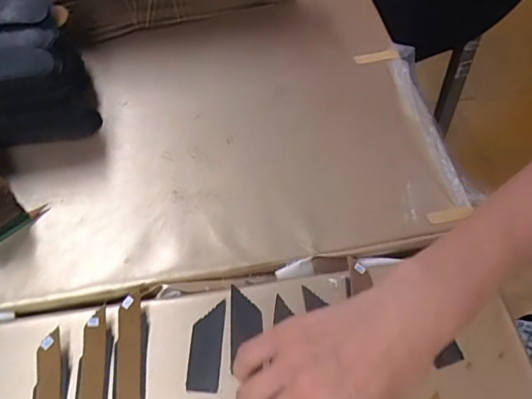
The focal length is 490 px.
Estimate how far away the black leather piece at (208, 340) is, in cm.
35.6
